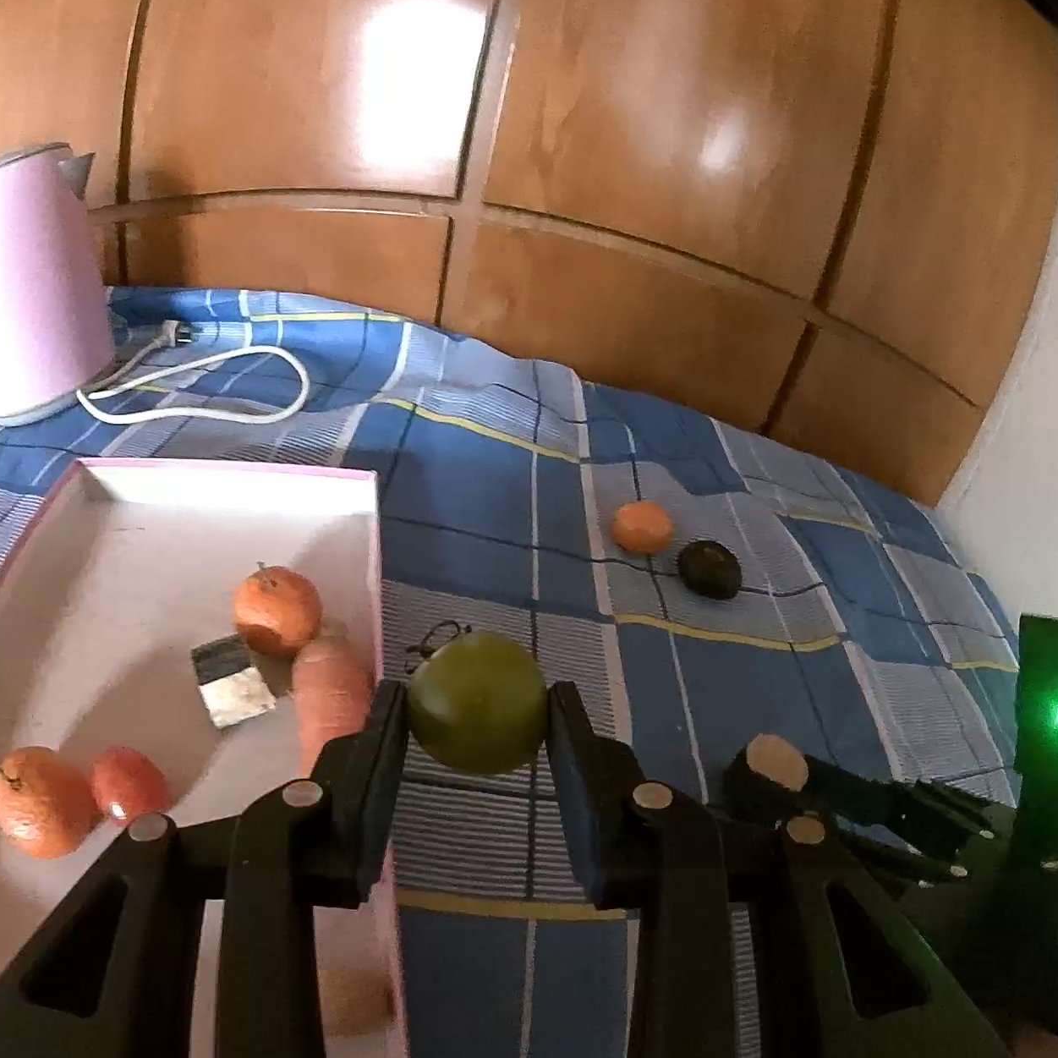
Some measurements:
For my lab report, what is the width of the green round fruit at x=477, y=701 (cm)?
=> 3.1 cm
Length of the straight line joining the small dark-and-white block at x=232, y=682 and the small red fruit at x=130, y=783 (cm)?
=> 5.3 cm
